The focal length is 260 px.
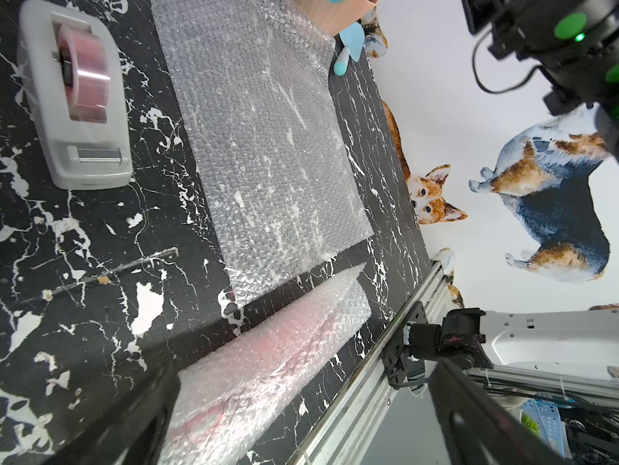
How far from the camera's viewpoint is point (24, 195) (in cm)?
18.7

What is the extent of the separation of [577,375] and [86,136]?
3.182 ft

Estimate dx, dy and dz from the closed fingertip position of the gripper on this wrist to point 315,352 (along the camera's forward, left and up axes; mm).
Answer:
(184, -7, -71)

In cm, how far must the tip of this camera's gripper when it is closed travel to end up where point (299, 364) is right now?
18.2

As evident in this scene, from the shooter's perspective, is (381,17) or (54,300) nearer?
(54,300)

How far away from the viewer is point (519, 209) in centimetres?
62.0

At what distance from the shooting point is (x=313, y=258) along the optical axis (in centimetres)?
39.0

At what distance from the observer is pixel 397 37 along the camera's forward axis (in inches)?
26.85

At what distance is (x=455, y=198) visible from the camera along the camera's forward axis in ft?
2.291

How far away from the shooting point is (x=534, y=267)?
2.069 ft

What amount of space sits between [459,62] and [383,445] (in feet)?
2.512

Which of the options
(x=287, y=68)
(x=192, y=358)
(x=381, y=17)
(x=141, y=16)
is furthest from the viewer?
(x=381, y=17)

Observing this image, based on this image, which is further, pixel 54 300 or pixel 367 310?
pixel 367 310

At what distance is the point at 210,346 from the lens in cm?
26.2

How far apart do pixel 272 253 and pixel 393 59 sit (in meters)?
0.654

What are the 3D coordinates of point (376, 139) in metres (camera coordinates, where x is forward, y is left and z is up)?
(0.604, -0.155, 0.204)

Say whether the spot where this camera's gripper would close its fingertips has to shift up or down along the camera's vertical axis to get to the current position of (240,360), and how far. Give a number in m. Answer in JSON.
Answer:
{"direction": "down", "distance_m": 0.058}

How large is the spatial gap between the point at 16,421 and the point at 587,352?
57.3 centimetres

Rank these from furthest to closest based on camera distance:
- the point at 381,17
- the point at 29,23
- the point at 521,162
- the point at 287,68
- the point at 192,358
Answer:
the point at 381,17, the point at 521,162, the point at 287,68, the point at 192,358, the point at 29,23

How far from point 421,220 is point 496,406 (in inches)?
29.59

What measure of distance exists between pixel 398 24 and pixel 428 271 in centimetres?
61.3

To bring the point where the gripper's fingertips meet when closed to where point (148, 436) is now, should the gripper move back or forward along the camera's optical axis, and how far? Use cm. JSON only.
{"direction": "back", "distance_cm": 1.7}

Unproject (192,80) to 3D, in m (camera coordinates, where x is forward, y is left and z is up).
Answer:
(0.297, 0.136, 0.165)

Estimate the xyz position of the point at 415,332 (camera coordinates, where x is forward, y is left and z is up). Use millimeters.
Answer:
(514, -206, -182)

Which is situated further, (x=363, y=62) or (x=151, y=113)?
(x=363, y=62)

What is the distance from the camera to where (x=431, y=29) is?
2.073 feet

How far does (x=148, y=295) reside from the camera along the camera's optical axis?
231 millimetres
